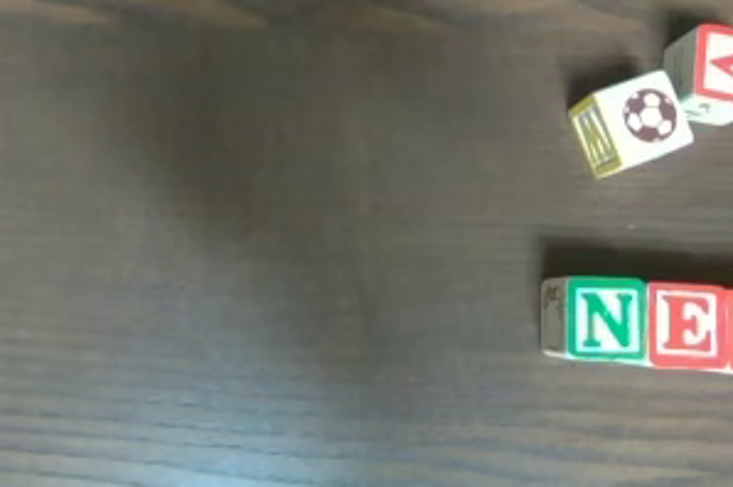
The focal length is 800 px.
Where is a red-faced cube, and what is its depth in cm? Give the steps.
Pixel: (721, 57)
Opposite edges: (718, 25), (718, 124)
Apparent span = 124 − 25 = 99 px
Real span ≈ 3.8 cm
Distance = focal length × real span / apparent span = 800 × 3.8 / 99 = 30.7 cm
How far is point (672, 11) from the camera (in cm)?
34.0
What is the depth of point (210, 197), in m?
0.31
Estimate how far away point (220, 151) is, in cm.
31.6
